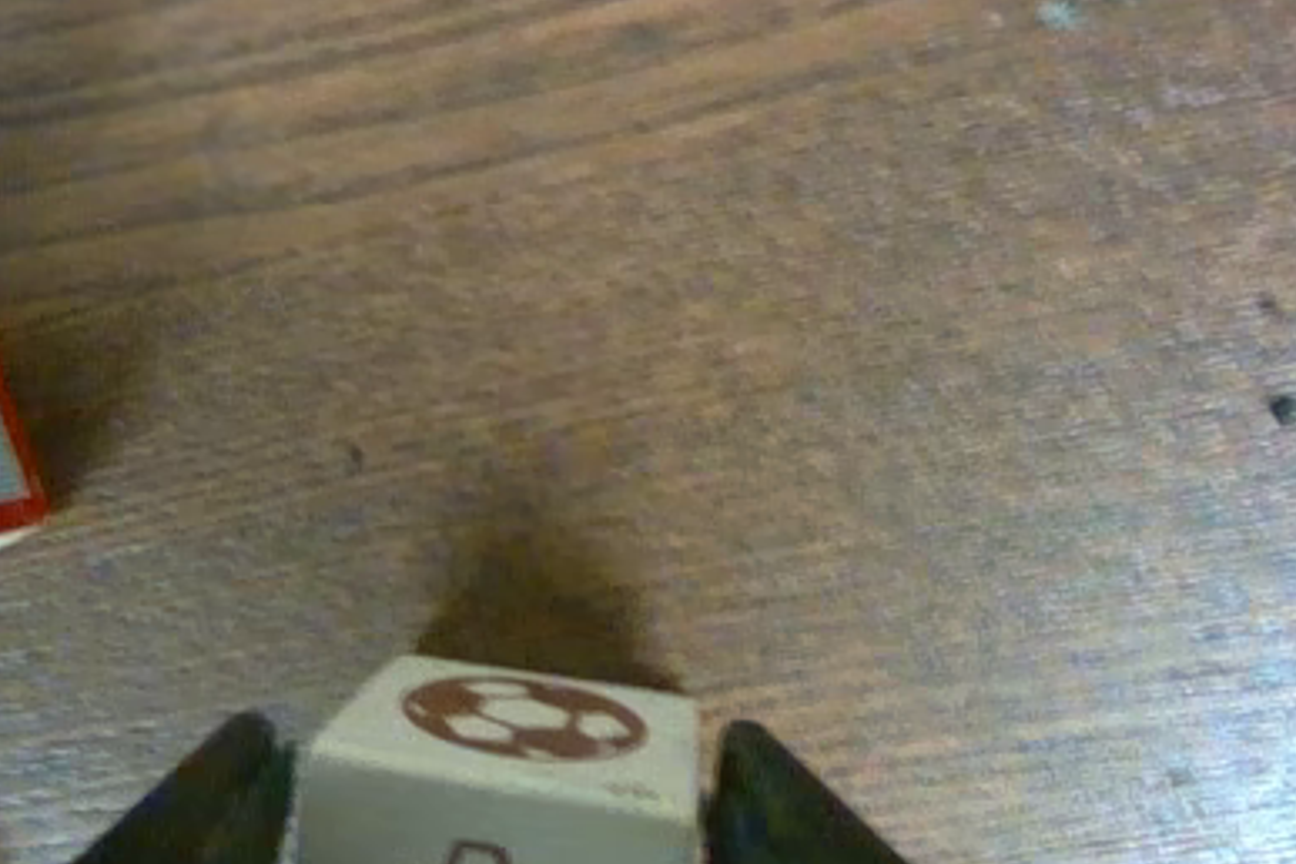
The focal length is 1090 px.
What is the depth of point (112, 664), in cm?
12.5
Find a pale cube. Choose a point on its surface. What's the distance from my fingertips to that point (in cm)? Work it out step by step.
Where the fingertips would meet: at (487, 773), depth ≈ 9.5 cm
Pale cube: at (504, 781), depth ≈ 8.1 cm
Forward = object depth - fingertip depth = 8.1 - 9.5 = -1.4 cm
Right of the fingertips ≈ 0.1 cm
Down from the fingertips ≈ -0.4 cm
Straight-line distance = √(forward² + right² + down²) = √((-1.4)² + 0.1² + (-0.4)²) = 1.5 cm
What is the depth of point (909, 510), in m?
0.110
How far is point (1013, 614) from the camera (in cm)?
10.8
